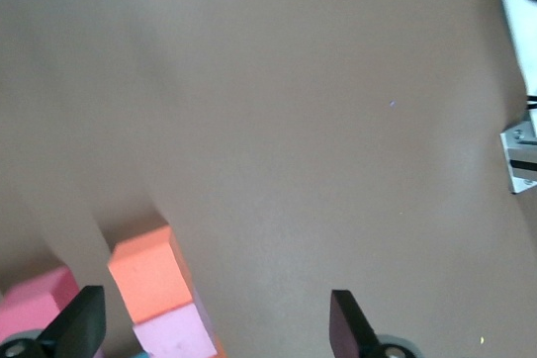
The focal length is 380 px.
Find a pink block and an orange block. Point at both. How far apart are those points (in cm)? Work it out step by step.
Pink block: pixel (36, 301), depth ≈ 34.0 cm
Orange block: pixel (147, 266), depth ≈ 35.0 cm
Gap in the image plane ≈ 10.2 cm
Depth gap = 35.0 − 34.0 = 1.0 cm
Distance = √(gap in the image plane² + depth gap²) = √(10.2² + 1.0²) = 10.2 cm
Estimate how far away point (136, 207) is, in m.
0.403
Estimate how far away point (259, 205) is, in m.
0.423
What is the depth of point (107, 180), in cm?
39.4
